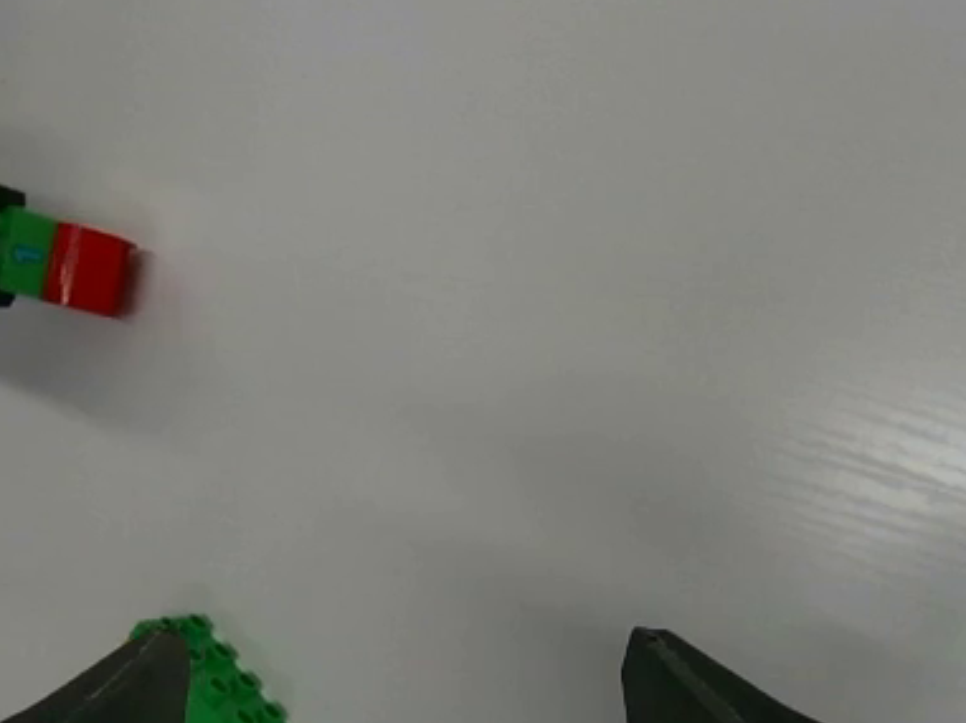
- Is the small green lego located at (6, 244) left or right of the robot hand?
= left
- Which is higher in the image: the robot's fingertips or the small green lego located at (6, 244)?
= the small green lego located at (6, 244)
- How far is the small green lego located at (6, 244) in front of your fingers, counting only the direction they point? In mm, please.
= 237
